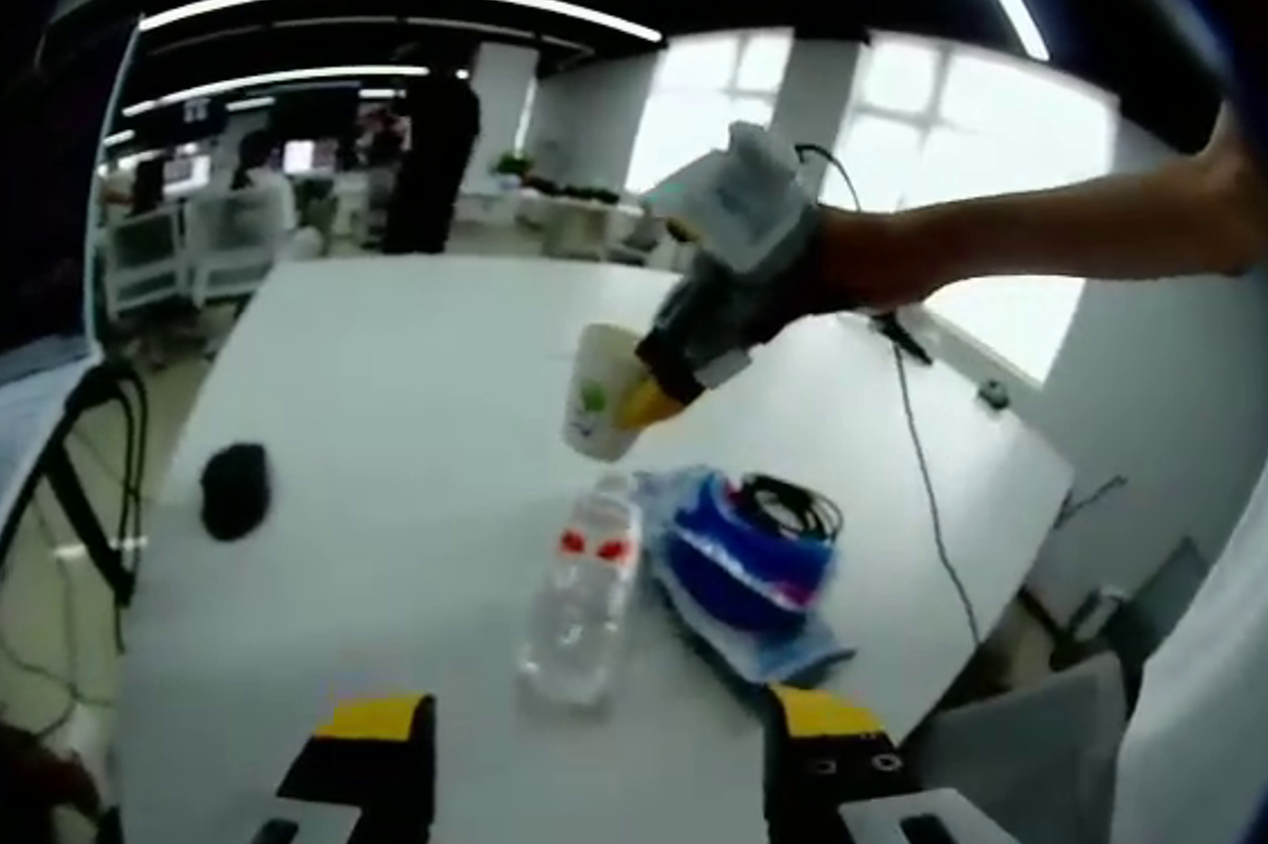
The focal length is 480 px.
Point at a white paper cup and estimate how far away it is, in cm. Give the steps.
Pixel: (608, 374)
Edges: (596, 457), (615, 326)
Size in pixels = sqrt((615 - 596)^2 + (457 - 326)^2) = 132 px
Physical size: about 9.0 cm
Distance from the camera = focal length * physical size / size in pixels = 480 * 9.0 / 132 = 32.7 cm
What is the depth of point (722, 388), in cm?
64.4
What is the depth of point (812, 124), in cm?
224.1
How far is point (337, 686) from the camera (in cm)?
22.0
